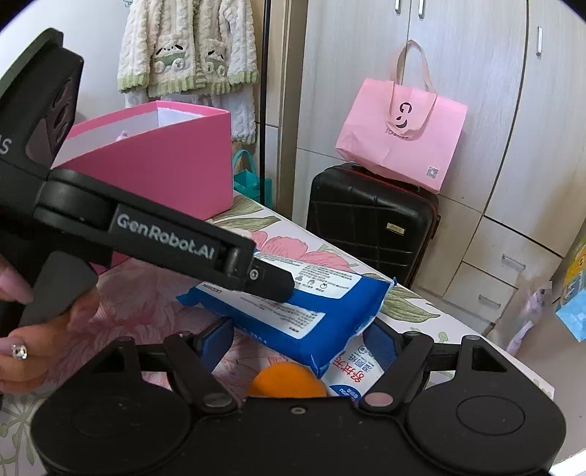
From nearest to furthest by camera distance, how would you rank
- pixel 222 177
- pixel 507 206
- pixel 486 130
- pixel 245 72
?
pixel 222 177
pixel 486 130
pixel 507 206
pixel 245 72

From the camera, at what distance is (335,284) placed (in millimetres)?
166

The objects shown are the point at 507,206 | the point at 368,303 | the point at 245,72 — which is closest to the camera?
the point at 368,303

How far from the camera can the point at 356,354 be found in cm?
14.9

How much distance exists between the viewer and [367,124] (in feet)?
2.189

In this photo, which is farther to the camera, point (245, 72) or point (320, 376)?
point (245, 72)

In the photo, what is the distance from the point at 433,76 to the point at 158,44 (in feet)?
2.972

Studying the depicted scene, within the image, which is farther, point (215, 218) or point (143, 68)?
point (143, 68)

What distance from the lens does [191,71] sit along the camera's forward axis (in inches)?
29.85

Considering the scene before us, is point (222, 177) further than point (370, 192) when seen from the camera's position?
No

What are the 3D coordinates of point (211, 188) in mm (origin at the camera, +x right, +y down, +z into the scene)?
(-88, -73, 263)

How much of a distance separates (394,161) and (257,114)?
78.2 cm

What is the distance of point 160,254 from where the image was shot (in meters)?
0.082

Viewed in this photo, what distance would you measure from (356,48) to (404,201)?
1.689 ft

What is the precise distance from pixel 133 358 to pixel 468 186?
87.9 cm

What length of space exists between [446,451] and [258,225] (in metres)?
0.261

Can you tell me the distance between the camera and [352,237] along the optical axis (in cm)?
75.4

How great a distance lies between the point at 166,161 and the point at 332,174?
0.599 meters

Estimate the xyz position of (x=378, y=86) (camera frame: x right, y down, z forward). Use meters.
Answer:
(0.232, -0.490, 0.637)

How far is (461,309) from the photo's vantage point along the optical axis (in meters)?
0.916

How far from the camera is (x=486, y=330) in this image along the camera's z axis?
0.883 meters

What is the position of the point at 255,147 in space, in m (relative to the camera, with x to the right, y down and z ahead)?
(-0.201, -0.545, 1.232)

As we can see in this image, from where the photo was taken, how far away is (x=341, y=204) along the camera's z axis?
0.728 metres
